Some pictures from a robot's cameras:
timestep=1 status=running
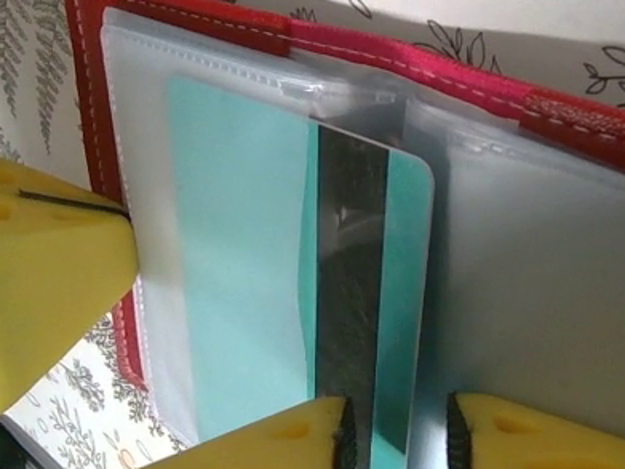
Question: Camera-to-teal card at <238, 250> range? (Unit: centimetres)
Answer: 11.1

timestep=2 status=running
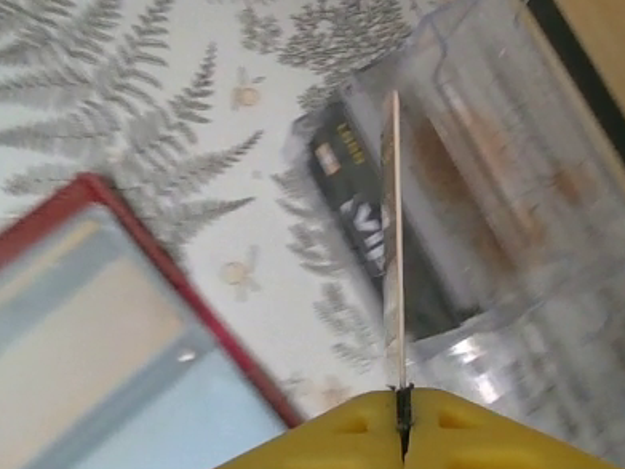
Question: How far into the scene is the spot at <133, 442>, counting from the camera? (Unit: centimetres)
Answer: 24.0

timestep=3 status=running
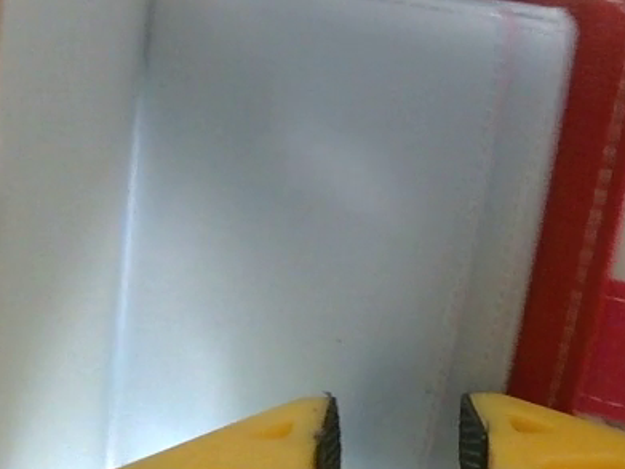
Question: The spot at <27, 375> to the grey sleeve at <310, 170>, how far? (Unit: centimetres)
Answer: 5.1

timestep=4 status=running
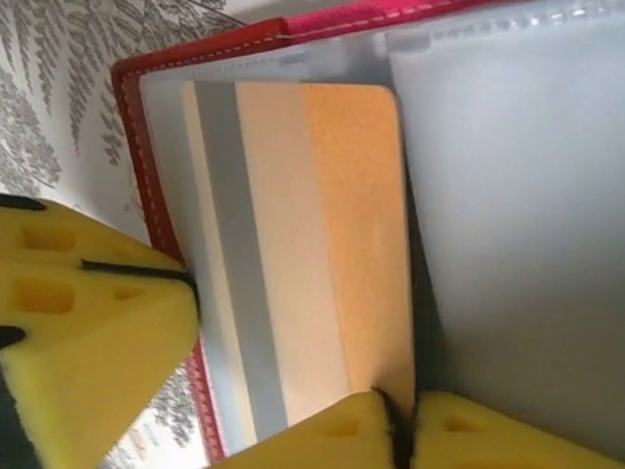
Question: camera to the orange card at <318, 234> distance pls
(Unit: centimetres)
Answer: 9.9

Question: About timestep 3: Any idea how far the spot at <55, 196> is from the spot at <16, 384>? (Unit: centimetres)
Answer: 2.8

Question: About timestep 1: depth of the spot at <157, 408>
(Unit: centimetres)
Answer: 16.5

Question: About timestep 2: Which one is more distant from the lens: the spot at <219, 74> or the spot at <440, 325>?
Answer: spot at <219, 74>

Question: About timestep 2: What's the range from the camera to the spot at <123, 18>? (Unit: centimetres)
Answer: 26.8

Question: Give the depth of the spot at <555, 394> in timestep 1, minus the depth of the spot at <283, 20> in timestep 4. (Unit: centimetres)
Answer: -2.3

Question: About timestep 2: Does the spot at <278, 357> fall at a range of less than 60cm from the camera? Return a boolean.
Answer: true

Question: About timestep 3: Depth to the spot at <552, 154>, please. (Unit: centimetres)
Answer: 8.5

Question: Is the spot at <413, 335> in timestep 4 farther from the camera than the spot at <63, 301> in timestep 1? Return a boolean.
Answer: false

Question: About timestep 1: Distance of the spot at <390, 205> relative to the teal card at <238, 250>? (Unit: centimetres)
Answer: 3.8

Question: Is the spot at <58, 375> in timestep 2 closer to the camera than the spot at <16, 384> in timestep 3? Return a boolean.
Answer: false

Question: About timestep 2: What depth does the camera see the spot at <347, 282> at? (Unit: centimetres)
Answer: 25.6

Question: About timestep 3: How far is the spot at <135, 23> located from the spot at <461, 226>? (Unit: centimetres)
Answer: 5.9

